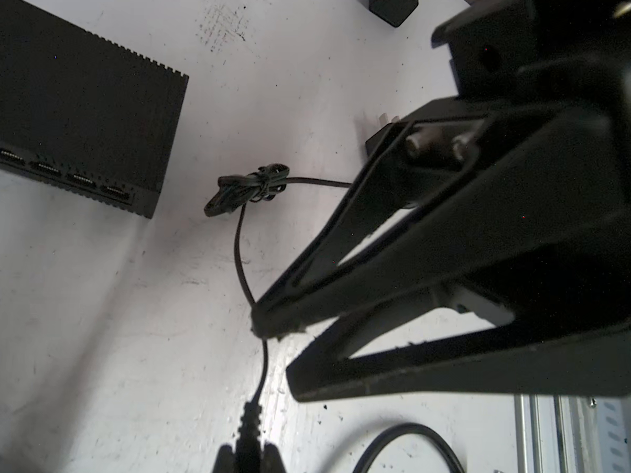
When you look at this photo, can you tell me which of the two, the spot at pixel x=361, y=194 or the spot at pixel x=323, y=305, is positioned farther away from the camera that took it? The spot at pixel x=361, y=194.
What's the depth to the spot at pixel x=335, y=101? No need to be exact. Around 28 centimetres.
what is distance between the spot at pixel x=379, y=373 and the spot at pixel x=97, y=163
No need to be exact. Around 13 centimetres.
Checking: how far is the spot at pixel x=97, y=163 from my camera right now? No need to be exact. Around 14 centimetres.
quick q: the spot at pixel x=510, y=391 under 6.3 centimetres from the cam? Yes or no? No.
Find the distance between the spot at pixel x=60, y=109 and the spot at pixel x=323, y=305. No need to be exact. Around 14 centimetres.
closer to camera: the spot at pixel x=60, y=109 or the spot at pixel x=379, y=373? The spot at pixel x=379, y=373.
